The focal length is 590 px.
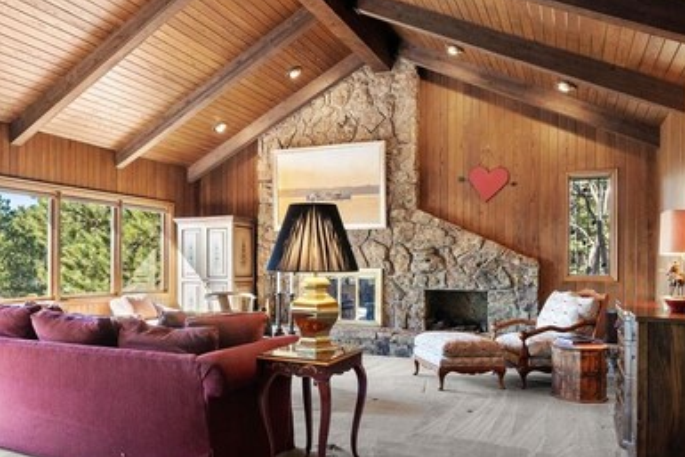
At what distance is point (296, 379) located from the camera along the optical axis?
5.72 meters

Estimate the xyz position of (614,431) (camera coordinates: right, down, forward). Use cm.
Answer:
(192, 145, 434)

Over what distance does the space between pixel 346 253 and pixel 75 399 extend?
5.74 feet

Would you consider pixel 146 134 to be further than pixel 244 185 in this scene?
No

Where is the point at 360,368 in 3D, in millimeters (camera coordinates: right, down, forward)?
(96, 819, 3400)

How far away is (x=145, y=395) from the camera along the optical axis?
9.71 feet

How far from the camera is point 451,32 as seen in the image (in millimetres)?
6016

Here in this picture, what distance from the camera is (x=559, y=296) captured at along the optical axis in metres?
6.28

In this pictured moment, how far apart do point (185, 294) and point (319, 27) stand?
430cm

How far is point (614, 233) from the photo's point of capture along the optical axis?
7492 mm

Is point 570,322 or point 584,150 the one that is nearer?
point 570,322

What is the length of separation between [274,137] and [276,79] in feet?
3.45

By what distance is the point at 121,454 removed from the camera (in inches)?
122

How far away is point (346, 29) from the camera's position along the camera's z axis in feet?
21.3

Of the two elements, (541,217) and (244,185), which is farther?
(244,185)

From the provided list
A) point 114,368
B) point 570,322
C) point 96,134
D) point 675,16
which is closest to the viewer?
point 114,368

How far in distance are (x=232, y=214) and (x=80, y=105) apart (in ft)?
10.2

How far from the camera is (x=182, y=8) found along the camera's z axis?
5653mm

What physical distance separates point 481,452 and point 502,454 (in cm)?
13

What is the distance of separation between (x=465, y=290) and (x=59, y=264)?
17.0 ft

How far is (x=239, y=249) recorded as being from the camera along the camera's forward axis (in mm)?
8651

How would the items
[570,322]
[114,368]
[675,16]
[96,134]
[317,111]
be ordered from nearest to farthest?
[114,368] < [675,16] < [570,322] < [96,134] < [317,111]

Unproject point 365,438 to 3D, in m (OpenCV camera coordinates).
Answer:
(0.15, 1.43, 3.96)
